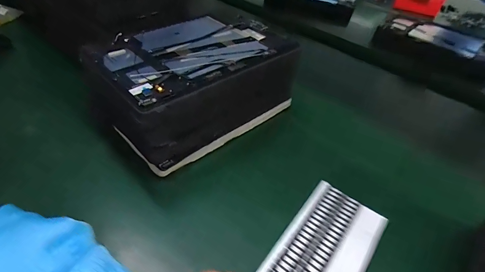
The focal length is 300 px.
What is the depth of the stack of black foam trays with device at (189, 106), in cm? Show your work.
Edge pixels: (119, 135), (296, 42)
Real span ≈ 27.2 cm
Span in pixels = sqrt((296 - 119)^2 + (135 - 42)^2) = 200 px
Depth = focal length * real span / span in pixels = 300 * 27.2 / 200 = 40.8 cm
